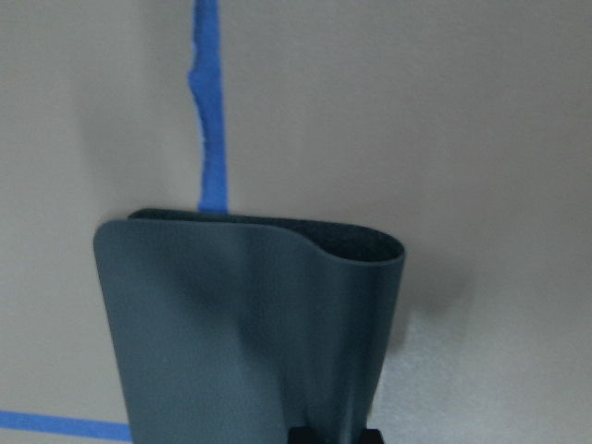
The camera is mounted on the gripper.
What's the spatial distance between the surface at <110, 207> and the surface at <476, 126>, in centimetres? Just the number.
11.7

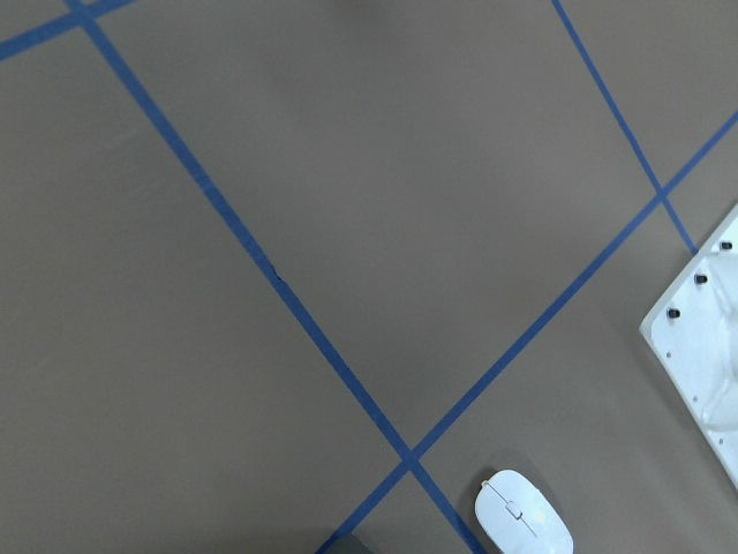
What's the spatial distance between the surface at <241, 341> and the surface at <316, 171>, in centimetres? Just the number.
14.0

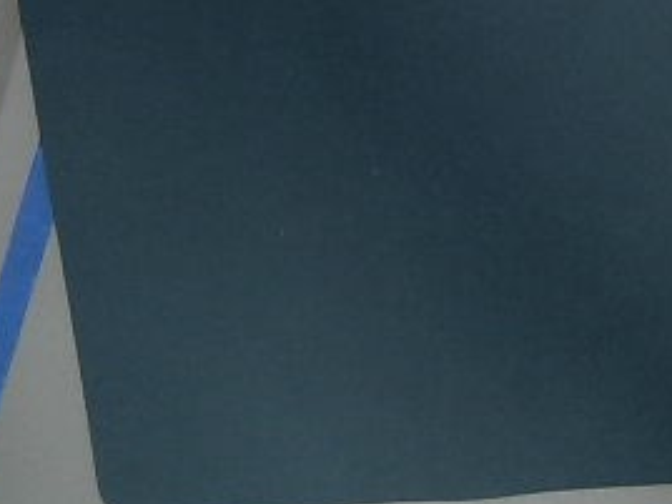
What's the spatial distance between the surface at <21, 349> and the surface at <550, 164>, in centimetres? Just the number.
15.9

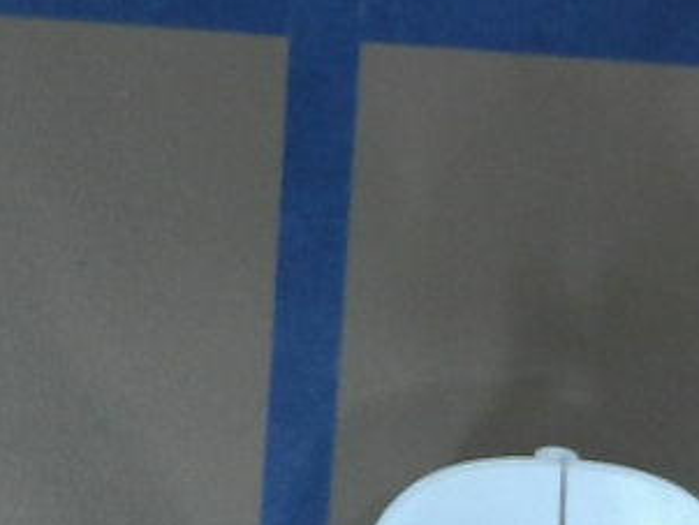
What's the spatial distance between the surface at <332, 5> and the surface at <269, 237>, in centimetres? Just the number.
3.4

